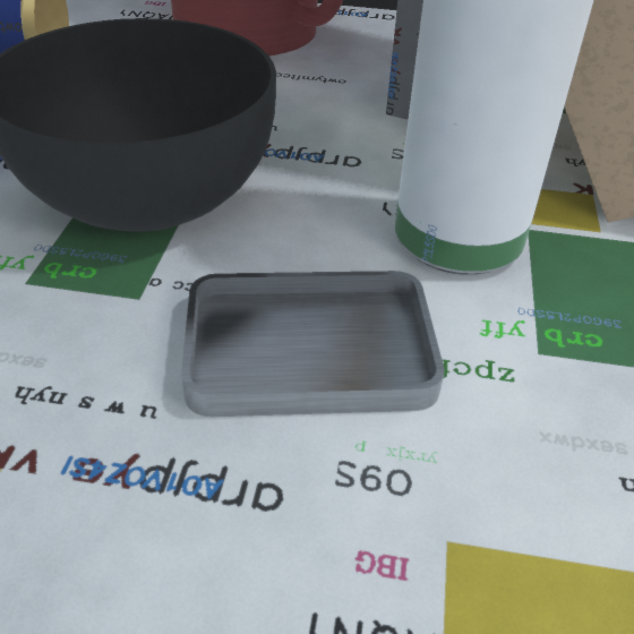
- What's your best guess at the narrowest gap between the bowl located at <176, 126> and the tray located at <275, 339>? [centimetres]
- Approximately 2.8 centimetres
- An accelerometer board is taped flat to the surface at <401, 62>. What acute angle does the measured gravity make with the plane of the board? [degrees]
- Approximately 0°
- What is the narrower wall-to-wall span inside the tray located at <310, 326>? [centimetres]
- Approximately 5.3 centimetres
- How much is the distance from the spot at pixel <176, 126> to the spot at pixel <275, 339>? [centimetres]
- Approximately 14.2 centimetres
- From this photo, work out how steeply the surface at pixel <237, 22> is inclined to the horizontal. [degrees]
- Approximately 90°
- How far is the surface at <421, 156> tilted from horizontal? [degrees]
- Approximately 90°
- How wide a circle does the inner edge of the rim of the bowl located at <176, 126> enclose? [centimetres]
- Approximately 10.9 centimetres
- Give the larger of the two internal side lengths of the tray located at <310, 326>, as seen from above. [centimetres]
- Approximately 7.8 centimetres
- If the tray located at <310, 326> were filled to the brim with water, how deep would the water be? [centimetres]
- Approximately 0.8 centimetres
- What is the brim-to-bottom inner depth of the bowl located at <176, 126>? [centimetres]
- Approximately 5.1 centimetres
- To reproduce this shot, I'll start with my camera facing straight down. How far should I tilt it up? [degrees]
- Approximately 48°
